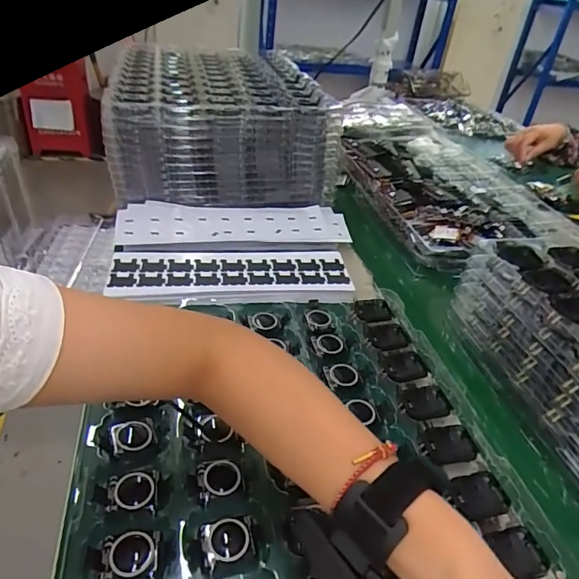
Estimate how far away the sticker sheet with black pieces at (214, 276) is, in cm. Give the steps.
Opposite edges: (108, 275), (348, 273)
True size ≈ 30.7 cm
Size in pixels = √((348 - 108)² + (275 - 273)²) = 240 px
Focal length ≈ 460 px
Depth = focal length × true size / size in pixels = 460 × 30.7 / 240 = 58.8 cm
